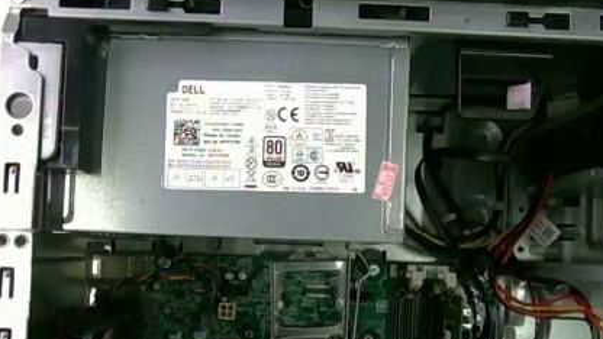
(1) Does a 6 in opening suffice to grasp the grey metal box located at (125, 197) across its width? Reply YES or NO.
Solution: YES
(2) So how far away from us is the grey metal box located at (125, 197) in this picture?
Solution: 22.1 cm from the camera.
